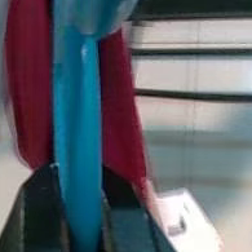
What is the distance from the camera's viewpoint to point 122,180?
0.091m

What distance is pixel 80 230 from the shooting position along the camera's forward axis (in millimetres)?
82

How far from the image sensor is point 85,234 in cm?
8.2

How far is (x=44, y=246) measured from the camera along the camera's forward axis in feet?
0.246

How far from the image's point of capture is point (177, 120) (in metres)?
1.106

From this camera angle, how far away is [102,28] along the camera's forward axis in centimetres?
7.0

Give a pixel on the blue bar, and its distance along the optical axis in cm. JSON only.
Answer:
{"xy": [76, 194], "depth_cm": 8.1}

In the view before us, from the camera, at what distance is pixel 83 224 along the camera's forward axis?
8.2 centimetres

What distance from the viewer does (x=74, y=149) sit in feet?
0.264
